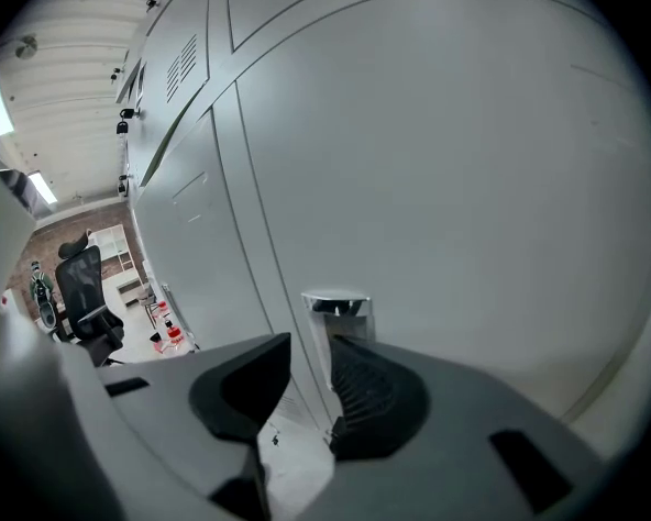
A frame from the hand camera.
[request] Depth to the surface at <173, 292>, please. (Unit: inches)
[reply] ~7.6 inches.
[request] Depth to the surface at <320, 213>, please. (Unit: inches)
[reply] ~3.1 inches.
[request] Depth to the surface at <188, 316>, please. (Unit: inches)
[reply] ~7.7 inches.
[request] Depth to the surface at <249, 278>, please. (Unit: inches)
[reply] ~4.7 inches.
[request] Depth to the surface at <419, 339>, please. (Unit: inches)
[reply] ~3.7 inches.
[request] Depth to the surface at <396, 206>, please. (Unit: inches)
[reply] ~2.6 inches.
